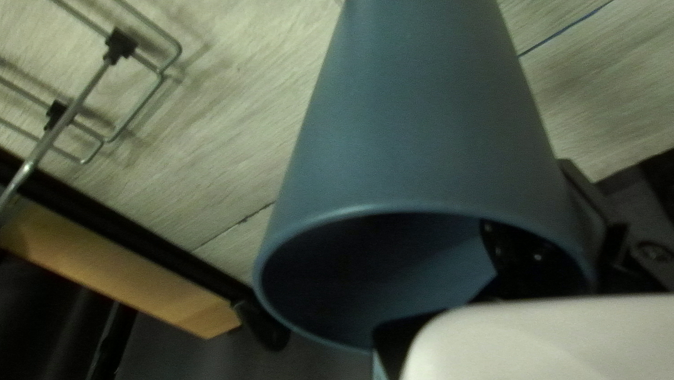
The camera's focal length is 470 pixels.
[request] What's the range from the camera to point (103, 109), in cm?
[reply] roughly 37.4 cm
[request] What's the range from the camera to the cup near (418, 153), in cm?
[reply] roughly 9.6 cm
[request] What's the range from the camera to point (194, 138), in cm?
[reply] roughly 39.2 cm
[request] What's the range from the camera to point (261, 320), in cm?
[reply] roughly 56.4 cm
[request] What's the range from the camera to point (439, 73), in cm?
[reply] roughly 11.6 cm
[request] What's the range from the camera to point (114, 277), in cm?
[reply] roughly 54.7 cm
